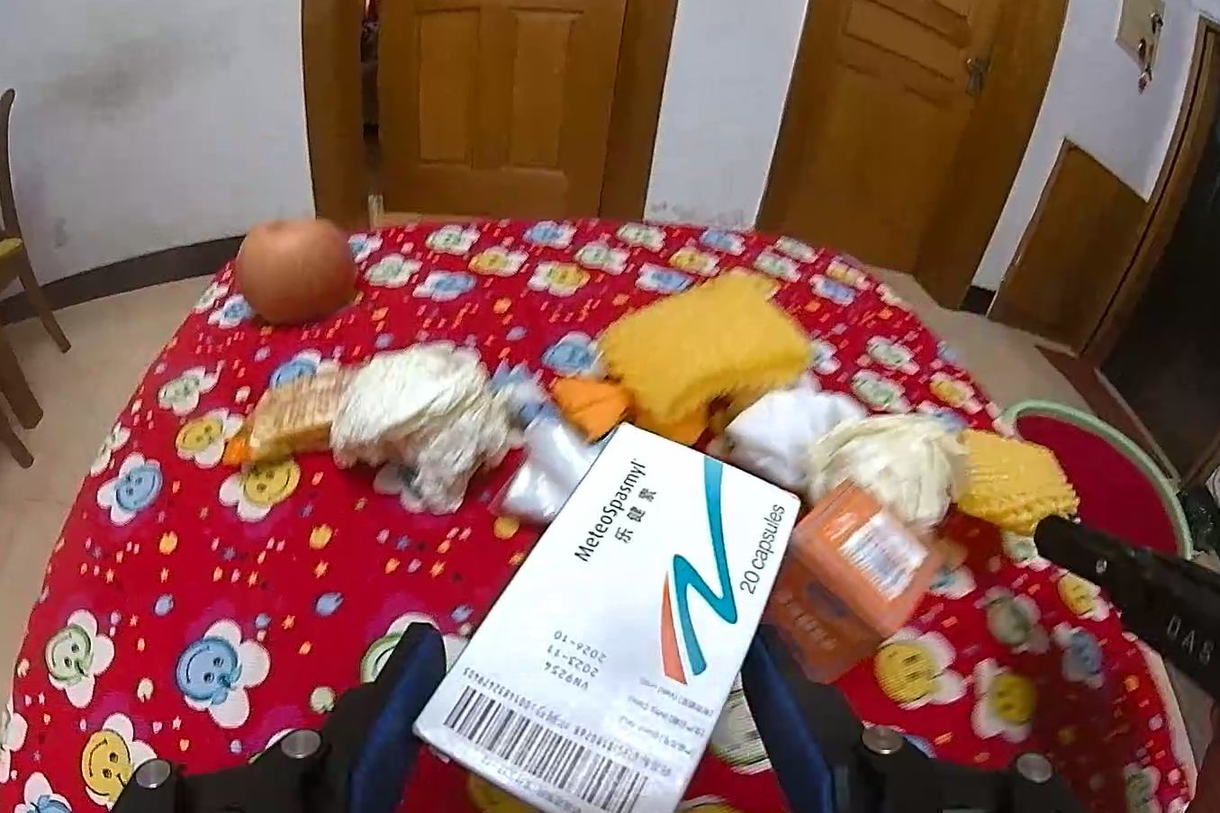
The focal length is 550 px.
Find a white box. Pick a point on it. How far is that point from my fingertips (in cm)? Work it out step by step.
Where the fingertips would meet: pixel (598, 634), depth: about 13.1 cm
White box: pixel (587, 691), depth: about 9.5 cm
Ahead = object depth - fingertip depth = 9.5 - 13.1 = -3.6 cm
Right of the fingertips: about -0.2 cm
Down from the fingertips: about 0.2 cm
Total distance = sqrt(ahead^2 + right^2 + down^2) = sqrt((-3.6)^2 + (-0.2)^2 + 0.2^2) = 3.6 cm
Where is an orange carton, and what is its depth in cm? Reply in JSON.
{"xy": [857, 570], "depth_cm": 14.4}
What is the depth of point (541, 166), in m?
1.55
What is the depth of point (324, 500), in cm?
20.4
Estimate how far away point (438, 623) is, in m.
0.18
